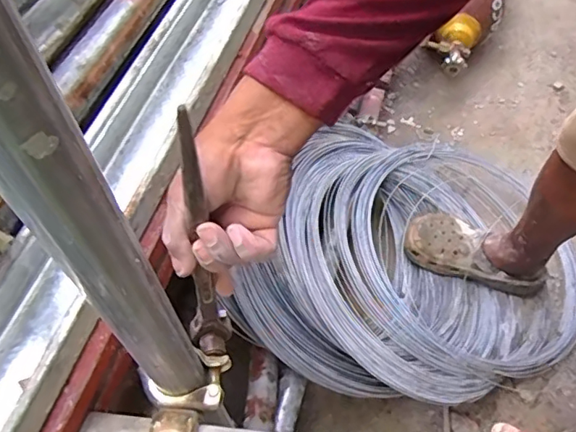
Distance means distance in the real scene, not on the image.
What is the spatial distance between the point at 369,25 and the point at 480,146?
1040mm

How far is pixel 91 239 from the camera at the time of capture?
0.276 m

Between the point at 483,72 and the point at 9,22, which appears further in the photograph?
the point at 483,72

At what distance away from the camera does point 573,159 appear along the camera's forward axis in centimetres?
64.3

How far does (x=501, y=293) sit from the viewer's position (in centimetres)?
106.3

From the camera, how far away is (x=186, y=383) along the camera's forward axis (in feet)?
1.620

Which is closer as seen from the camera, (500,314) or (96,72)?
(96,72)

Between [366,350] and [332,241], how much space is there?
0.234m

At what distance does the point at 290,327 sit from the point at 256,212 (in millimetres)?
436

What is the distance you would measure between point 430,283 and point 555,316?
250mm

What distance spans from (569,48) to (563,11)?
206 mm

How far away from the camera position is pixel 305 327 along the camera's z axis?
816 millimetres

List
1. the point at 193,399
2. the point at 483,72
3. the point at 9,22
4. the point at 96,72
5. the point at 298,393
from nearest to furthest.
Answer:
the point at 9,22 → the point at 193,399 → the point at 96,72 → the point at 298,393 → the point at 483,72

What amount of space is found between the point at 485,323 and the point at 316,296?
15.36 inches

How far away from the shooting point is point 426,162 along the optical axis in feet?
3.655

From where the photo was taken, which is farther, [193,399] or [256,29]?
[256,29]

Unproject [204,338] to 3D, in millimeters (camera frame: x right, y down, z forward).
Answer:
(-84, 124, 525)

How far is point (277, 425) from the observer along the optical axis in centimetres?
79.8

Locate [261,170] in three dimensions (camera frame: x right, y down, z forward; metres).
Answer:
(-0.020, -0.034, 0.386)

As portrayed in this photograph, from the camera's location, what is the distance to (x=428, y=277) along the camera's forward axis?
1.063 meters

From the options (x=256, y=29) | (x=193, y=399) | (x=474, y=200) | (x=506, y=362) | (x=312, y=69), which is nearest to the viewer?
(x=312, y=69)

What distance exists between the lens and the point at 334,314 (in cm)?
82.9

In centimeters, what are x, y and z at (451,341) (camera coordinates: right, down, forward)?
(29.9, 23.0, 95.3)
